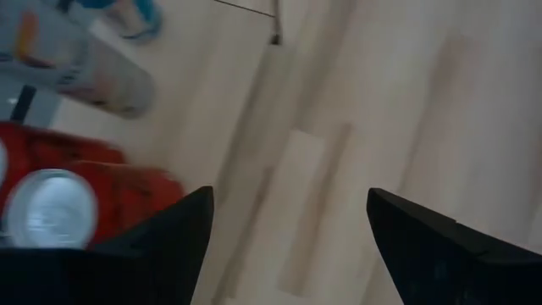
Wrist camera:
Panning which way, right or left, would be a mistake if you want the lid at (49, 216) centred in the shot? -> right
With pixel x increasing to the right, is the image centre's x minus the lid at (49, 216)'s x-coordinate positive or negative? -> positive
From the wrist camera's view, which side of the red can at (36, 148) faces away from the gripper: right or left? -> left
